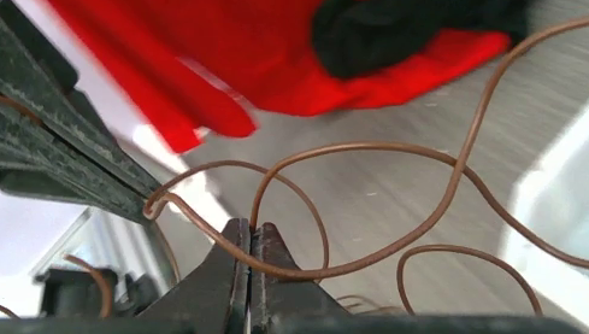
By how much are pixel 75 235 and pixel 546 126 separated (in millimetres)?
629

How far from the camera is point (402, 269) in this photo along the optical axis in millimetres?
431

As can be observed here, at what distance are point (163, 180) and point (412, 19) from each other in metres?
0.328

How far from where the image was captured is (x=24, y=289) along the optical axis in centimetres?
43.8

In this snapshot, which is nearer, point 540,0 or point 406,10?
point 406,10

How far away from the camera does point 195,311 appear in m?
0.081

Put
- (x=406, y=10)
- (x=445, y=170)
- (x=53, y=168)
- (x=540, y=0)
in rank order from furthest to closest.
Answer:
(x=540, y=0) > (x=445, y=170) > (x=406, y=10) > (x=53, y=168)

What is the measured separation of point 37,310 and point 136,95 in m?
0.203

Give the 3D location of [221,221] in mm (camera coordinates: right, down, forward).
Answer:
(-80, 58, 557)

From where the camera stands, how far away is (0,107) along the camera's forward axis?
0.510 feet

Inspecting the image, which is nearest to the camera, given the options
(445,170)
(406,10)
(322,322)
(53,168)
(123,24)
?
(322,322)

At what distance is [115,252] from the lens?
0.671 metres

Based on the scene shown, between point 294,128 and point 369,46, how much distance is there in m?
0.138

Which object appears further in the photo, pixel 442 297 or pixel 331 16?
pixel 331 16

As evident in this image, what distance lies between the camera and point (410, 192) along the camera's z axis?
465 mm

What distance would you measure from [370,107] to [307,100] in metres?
0.065

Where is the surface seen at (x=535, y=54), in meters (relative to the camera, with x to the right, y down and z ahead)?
(0.207, -0.097, 0.463)

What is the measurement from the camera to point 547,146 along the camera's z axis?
415 mm

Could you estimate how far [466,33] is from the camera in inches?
19.56

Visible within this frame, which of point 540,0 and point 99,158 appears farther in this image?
point 540,0

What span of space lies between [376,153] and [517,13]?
171mm

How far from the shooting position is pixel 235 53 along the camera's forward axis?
1.578 ft

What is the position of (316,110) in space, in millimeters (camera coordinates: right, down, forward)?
(21, -58, 540)
